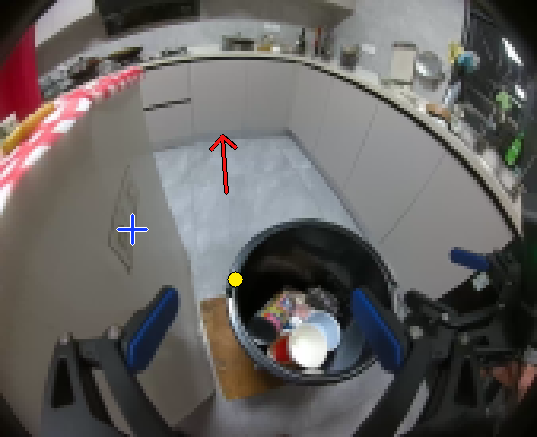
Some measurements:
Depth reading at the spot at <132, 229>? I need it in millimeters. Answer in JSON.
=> {"result_mm": 323}
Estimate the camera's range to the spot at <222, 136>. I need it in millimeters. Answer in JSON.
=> {"result_mm": 1667}
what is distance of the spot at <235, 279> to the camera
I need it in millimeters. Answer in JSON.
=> {"result_mm": 250}
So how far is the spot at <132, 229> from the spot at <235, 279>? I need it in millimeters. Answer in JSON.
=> {"result_mm": 223}
